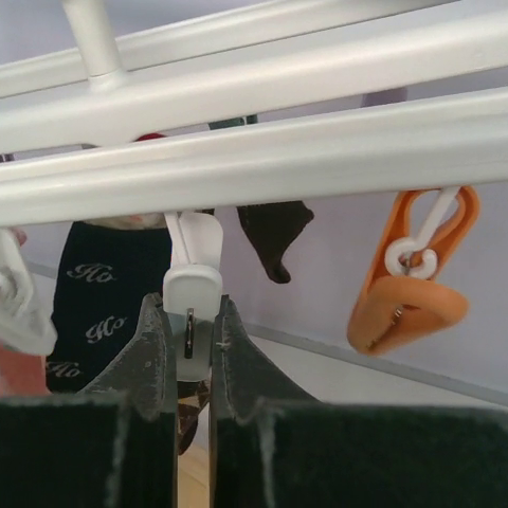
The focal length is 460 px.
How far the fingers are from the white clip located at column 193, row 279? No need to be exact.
3 cm.
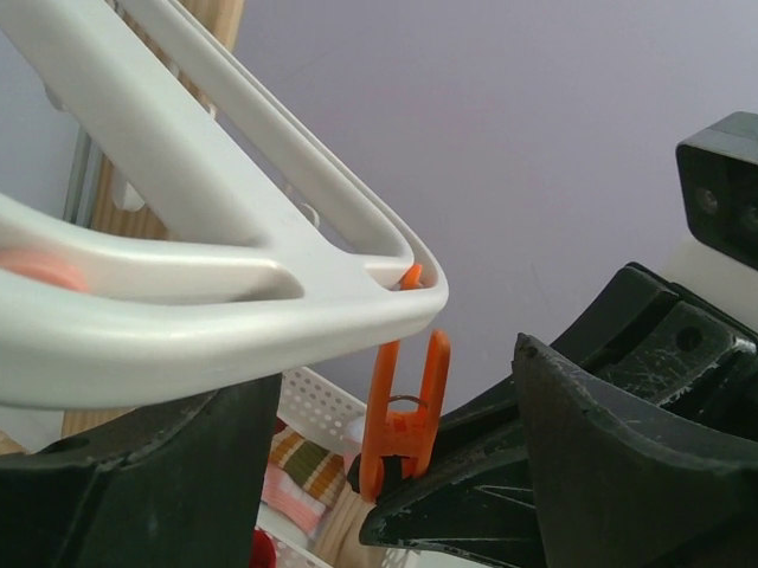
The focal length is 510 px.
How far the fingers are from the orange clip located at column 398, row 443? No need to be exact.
4 cm.
